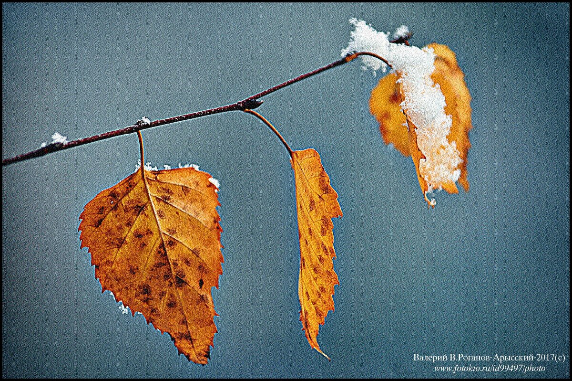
The estimated depth of the spot at 161,301 from the camera is 11 cm.
As the crow flies, the yellow birch leaf at 315,241 to the spot at 161,301 is 4 cm.
Straight-line distance, the spot at 368,40 to the spot at 147,231: 7 cm.
The camera is separated from the yellow birch leaf at 315,241 by 11 cm.
The spot at 368,40 lies at roughly 12 cm from the camera.
The spot at 308,177 has a depth from the camera of 11 cm.
